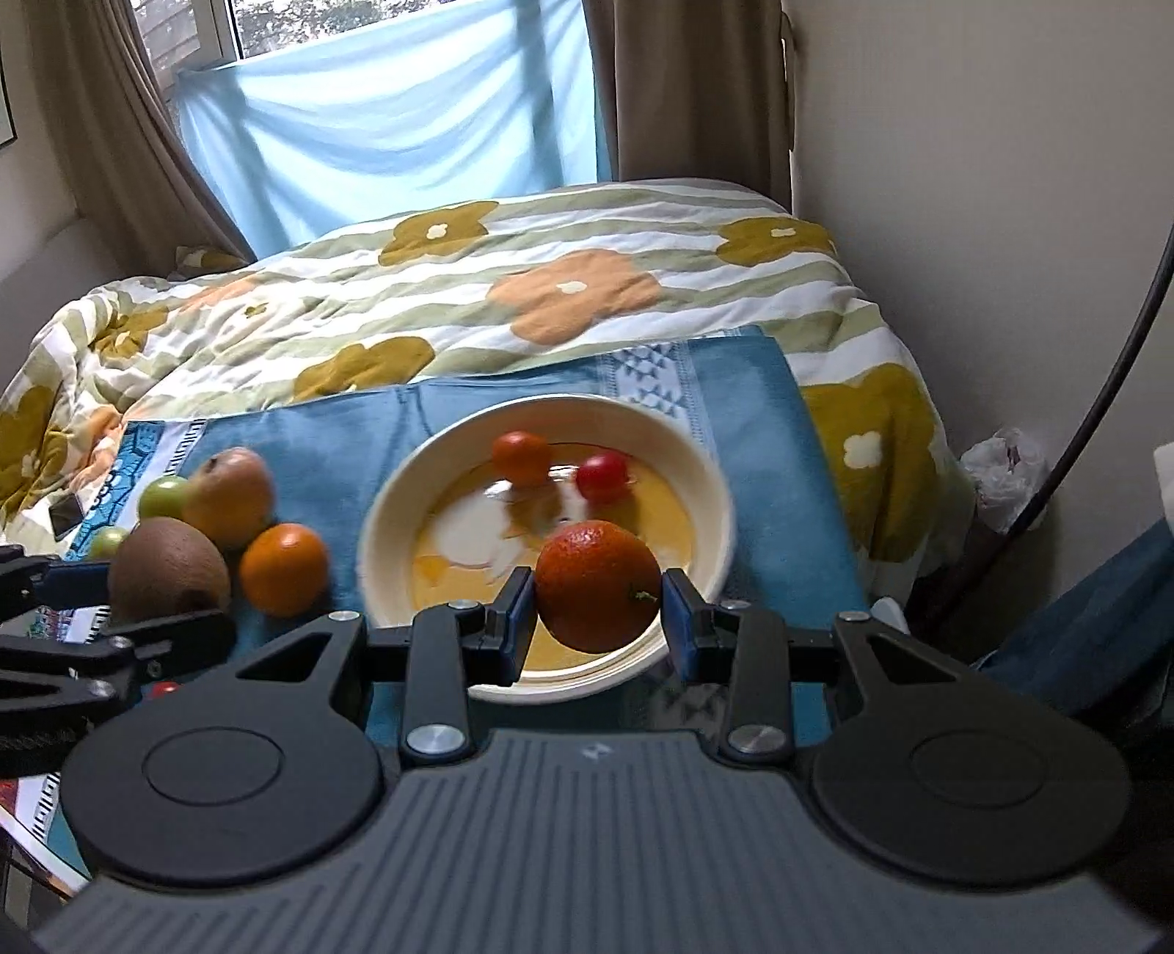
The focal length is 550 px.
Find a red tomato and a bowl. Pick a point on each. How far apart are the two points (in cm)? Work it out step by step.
Red tomato: pixel (601, 478), depth ≈ 31.3 cm
Bowl: pixel (654, 439), depth ≈ 33.4 cm
Offset across the image ≈ 4.0 cm
Depth offset = 33.4 − 31.3 = 2.1 cm
Straight-line distance = √(offset across the image² + depth offset²) = √(4.0² + 2.1²) = 4.5 cm
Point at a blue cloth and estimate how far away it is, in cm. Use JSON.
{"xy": [450, 104], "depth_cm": 132.8}
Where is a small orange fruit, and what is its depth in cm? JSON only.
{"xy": [287, 561], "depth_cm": 27.4}
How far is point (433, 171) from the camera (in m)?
1.457
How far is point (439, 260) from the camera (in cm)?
107.2
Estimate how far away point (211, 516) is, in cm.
30.0
